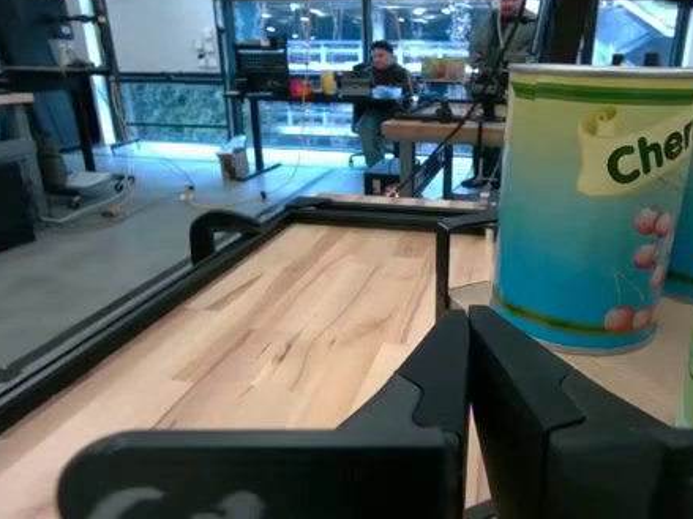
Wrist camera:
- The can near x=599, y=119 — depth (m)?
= 0.160
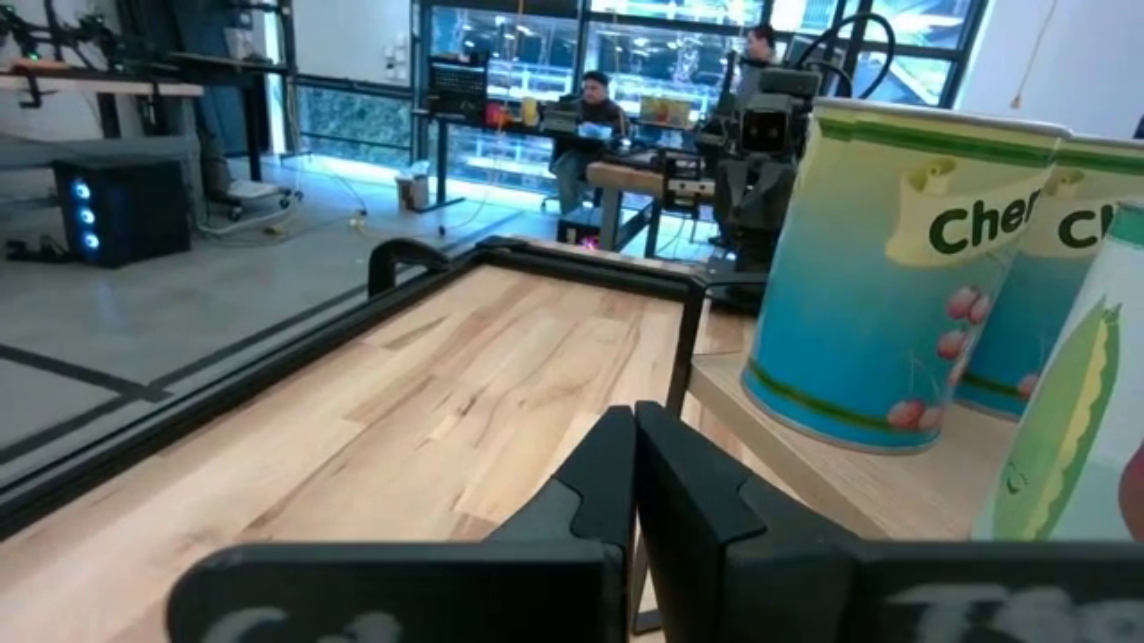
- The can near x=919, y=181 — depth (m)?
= 0.151
